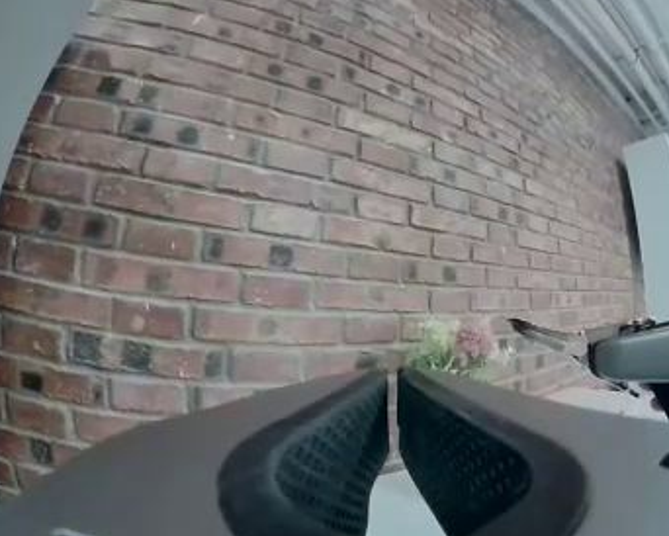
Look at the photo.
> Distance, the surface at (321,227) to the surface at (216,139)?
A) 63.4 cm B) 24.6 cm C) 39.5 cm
B
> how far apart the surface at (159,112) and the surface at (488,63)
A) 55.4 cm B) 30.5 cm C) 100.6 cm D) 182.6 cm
C
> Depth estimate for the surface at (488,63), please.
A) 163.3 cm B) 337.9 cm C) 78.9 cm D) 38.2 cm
C
